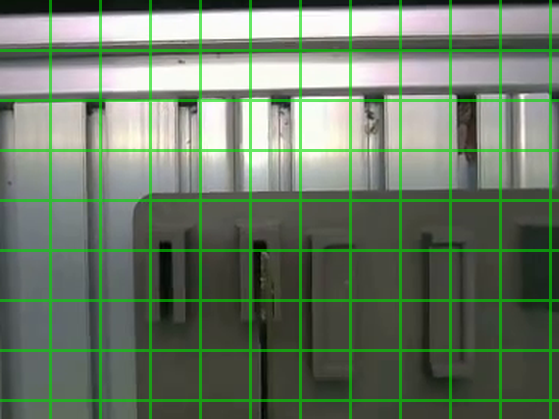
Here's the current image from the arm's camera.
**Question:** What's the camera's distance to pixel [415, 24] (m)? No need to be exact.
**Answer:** 0.26 metres

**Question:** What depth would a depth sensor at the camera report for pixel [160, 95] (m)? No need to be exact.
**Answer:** 0.25 metres

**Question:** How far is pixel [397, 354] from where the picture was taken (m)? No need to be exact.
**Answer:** 0.25 metres

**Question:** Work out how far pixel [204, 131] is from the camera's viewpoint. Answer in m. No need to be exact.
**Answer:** 0.25 metres

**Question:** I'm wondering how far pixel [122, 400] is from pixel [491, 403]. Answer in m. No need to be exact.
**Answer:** 0.16 metres

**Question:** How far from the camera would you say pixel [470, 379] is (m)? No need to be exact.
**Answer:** 0.25 metres

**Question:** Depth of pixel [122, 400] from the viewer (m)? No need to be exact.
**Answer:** 0.25 metres

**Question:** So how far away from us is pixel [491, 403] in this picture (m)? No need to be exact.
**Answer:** 0.25 metres

